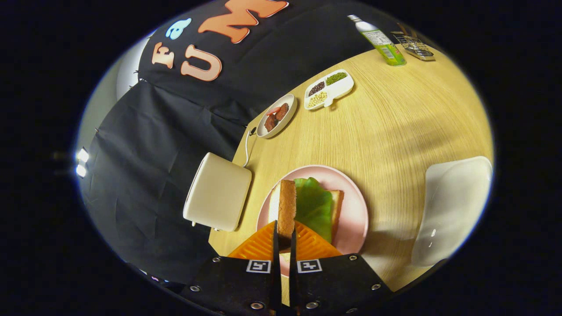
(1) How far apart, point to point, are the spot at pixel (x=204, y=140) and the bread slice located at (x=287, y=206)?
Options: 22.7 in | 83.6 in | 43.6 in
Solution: 43.6 in
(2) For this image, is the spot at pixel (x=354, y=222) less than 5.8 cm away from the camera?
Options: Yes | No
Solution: No
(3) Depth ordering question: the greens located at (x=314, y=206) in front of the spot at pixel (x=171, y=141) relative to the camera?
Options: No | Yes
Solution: Yes
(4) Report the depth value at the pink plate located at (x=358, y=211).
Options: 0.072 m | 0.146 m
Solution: 0.146 m
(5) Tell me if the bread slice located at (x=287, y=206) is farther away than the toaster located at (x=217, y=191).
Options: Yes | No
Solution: No
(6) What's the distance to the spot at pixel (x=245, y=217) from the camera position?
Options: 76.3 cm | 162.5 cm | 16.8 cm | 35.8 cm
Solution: 35.8 cm
